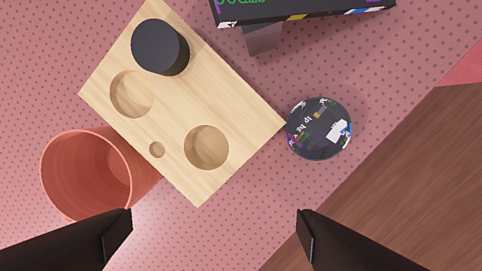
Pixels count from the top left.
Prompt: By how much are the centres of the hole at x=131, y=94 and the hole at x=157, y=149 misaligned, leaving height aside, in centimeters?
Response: 5.2

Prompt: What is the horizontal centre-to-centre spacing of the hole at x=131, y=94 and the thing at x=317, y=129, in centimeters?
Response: 17.8

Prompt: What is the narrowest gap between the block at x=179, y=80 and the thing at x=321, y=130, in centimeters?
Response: 0.7

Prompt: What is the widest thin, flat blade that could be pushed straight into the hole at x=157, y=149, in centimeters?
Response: 1.5

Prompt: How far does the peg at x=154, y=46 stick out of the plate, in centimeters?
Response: 2.1

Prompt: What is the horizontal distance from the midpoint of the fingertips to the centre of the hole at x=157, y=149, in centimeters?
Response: 7.4

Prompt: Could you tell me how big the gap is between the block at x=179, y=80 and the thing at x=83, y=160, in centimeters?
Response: 1.0

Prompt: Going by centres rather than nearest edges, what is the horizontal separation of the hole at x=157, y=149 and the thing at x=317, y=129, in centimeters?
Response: 15.5

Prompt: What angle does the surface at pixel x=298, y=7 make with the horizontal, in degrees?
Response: 32

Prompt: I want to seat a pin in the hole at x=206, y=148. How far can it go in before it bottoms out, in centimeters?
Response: 1.9

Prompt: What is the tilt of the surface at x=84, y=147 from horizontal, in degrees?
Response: 86

